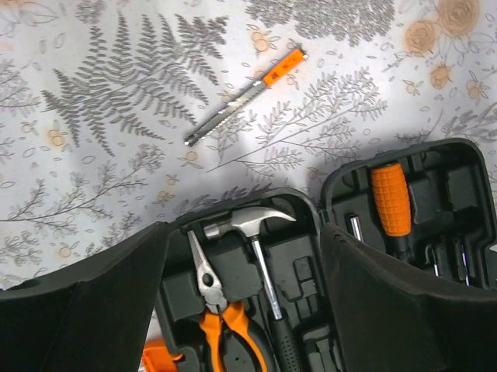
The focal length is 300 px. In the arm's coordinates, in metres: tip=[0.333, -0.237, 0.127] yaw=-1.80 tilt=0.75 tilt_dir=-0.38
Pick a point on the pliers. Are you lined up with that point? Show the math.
Pliers: at (220, 310)
Going straight down, the gripper lands at: (229, 199)
Error right in the picture: about -0.007 m
Error up in the picture: about -0.096 m
Picture right, in the arm's axes = (cos(yaw), sin(yaw)) = (cos(-1.80), sin(-1.80)) = (-0.227, -0.974)
Picture up, in the arm's axes = (-sin(yaw), cos(yaw)) = (0.974, -0.227)
Move = error right * picture right + error up * picture up = -0.007 * (-0.227, -0.974) + (-0.096) * (0.974, -0.227) = (-0.092, 0.029) m
Target = tip + move = (0.333, -0.237) + (-0.092, 0.029) = (0.241, -0.208) m
Distance to move = sqrt((-0.092)^2 + 0.029^2) = 0.096 m
Lined up (within 0.02 m)? 0.096 >= 0.02, so no
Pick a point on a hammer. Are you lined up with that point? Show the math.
Hammer: at (245, 220)
Going straight down, the gripper lands at: (229, 199)
Error right in the picture: about 0.013 m
Error up in the picture: about -0.017 m
Picture right, in the arm's axes = (cos(yaw), sin(yaw)) = (cos(-1.80), sin(-1.80)) = (-0.227, -0.974)
Picture up, in the arm's axes = (-sin(yaw), cos(yaw)) = (0.974, -0.227)
Move = error right * picture right + error up * picture up = 0.013 * (-0.227, -0.974) + (-0.017) * (0.974, -0.227) = (-0.020, -0.009) m
Target = tip + move = (0.333, -0.237) + (-0.020, -0.009) = (0.313, -0.246) m
Distance to move = sqrt((-0.020)^2 + (-0.009)^2) = 0.022 m
Lined up (within 0.02 m)? 0.022 >= 0.02, so no
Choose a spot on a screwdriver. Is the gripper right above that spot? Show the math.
Screwdriver: at (390, 193)
Going straight down, the gripper lands at: (229, 199)
Error right in the picture: about 0.134 m
Error up in the picture: about 0.003 m
Picture right, in the arm's axes = (cos(yaw), sin(yaw)) = (cos(-1.80), sin(-1.80)) = (-0.227, -0.974)
Picture up, in the arm's axes = (-sin(yaw), cos(yaw)) = (0.974, -0.227)
Move = error right * picture right + error up * picture up = 0.134 * (-0.227, -0.974) + 0.003 * (0.974, -0.227) = (-0.027, -0.131) m
Target = tip + move = (0.333, -0.237) + (-0.027, -0.131) = (0.306, -0.368) m
Distance to move = sqrt((-0.027)^2 + (-0.131)^2) = 0.134 m
Lined up (within 0.02 m)? 0.134 >= 0.02, so no
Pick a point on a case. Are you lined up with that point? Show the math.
Case: at (453, 212)
Going straight down, the gripper lands at: (229, 199)
Error right in the picture: about 0.208 m
Error up in the picture: about -0.018 m
Picture right, in the arm's axes = (cos(yaw), sin(yaw)) = (cos(-1.80), sin(-1.80)) = (-0.227, -0.974)
Picture up, in the arm's axes = (-sin(yaw), cos(yaw)) = (0.974, -0.227)
Move = error right * picture right + error up * picture up = 0.208 * (-0.227, -0.974) + (-0.018) * (0.974, -0.227) = (-0.065, -0.199) m
Target = tip + move = (0.333, -0.237) + (-0.065, -0.199) = (0.268, -0.436) m
Distance to move = sqrt((-0.065)^2 + (-0.199)^2) = 0.209 m
Lined up (within 0.02 m)? 0.209 >= 0.02, so no
